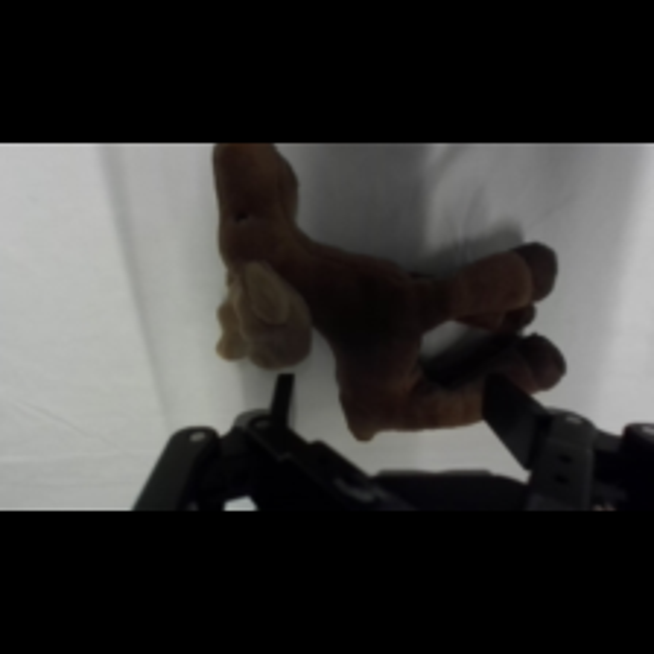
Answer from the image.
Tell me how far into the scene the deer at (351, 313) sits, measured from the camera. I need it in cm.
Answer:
17.2 cm
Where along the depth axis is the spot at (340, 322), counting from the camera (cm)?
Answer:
17.4 cm
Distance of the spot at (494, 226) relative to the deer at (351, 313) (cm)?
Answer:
10.5 cm
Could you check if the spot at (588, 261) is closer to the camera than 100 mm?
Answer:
no
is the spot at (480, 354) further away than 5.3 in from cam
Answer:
yes
